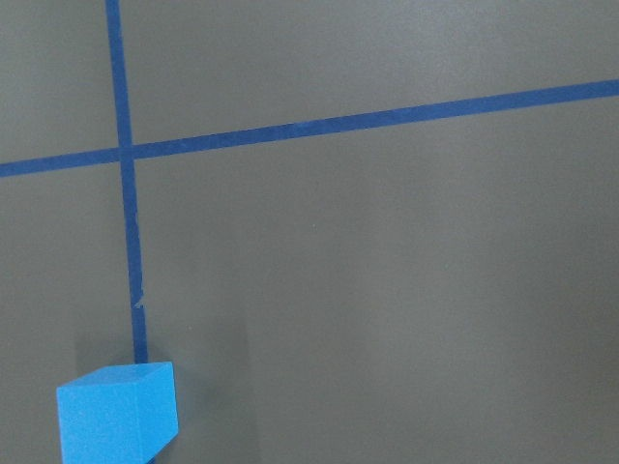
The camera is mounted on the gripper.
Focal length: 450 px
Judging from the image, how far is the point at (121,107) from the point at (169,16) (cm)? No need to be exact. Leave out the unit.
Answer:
7
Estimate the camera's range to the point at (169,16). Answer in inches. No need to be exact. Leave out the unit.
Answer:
12
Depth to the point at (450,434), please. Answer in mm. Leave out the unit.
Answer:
281
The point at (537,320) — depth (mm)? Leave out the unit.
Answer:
276
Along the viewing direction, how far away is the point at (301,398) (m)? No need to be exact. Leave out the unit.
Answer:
0.29
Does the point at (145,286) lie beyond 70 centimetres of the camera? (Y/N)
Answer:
N.
